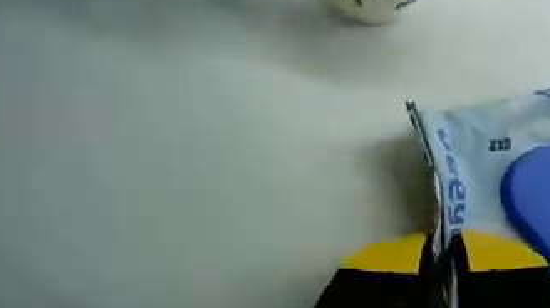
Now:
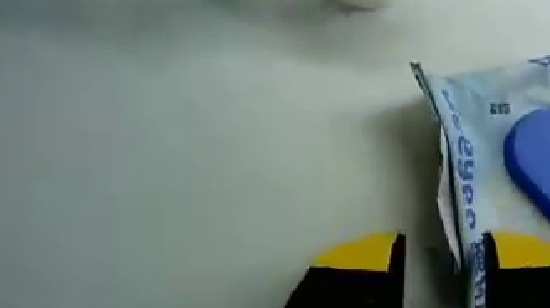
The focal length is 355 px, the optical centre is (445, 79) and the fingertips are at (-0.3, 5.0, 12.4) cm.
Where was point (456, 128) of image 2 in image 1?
[450, 170]
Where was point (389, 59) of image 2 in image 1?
[392, 80]
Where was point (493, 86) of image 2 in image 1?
[495, 121]
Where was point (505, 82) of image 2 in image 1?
[508, 117]
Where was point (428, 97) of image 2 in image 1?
[421, 139]
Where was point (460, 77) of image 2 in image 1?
[459, 112]
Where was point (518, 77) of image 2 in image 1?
[523, 111]
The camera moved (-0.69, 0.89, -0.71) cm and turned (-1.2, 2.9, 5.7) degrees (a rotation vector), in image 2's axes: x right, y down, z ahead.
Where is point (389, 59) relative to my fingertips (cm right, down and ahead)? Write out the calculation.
Same point in image 1: (392, 80)
Lens distortion: small
Corrected for the turn = (392, 80) rotated by (1.2, -2.9, -5.7) degrees = (373, 79)
Parallax in y = 79 - 59 = 20 px
Pixels from centre = 79 - 79 = 0 px
Depth = (focal length * move down - pixels from centre * move ahead) / parallax = (355 * 0.89 - 0 * (-0.71)) / 20 = (315.95 - 0) / 20 = 315.95 / 20 = 15.8 cm
Right of the camera = (x - centre x) * depth / focal length = (389 - 445) * 15.8 / 355 = -2.5 cm
Down from the camera = (y - centre y) * depth / focal length = (59 - 79) * 15.8 / 355 = -0.9 cm
Offset = (right, down, depth) - fingertips = (-2.5, -0.9, 15.8) - (-0.3, 5.0, 12.4) = (-2.2, -5.9, 3.4) cm
Would the fingertips close on that exact spot? no
